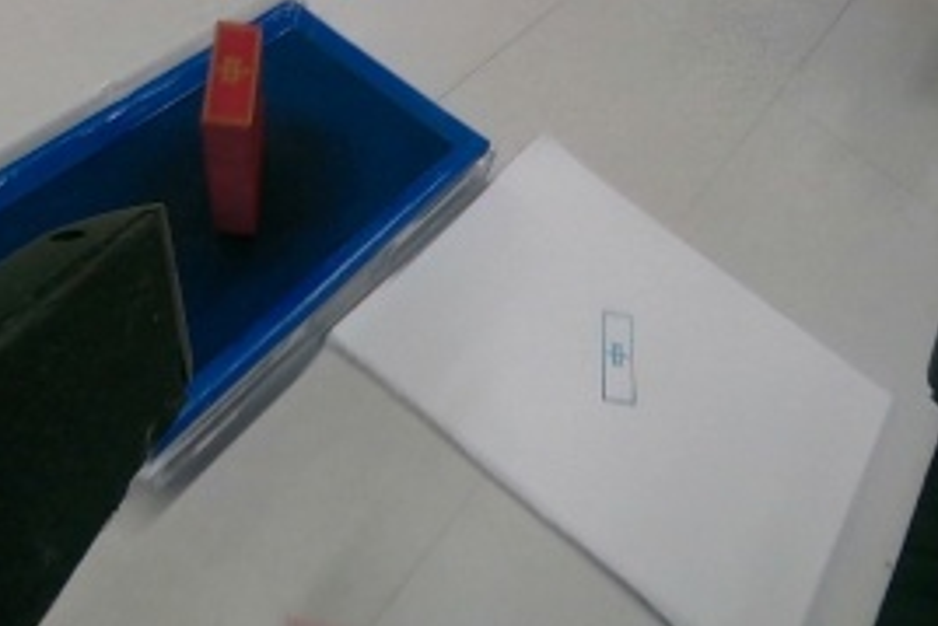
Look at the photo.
Operator: Which half of the photo, left or right, would you crop off to get rid of the red block at 232,127?
Options: left | right
Robot: left
Operator: Should someone behind the camera, looking the same way, grab the red block at 232,127 with their left or right hand if they want to reach across their body?
Options: right | left
Robot: right
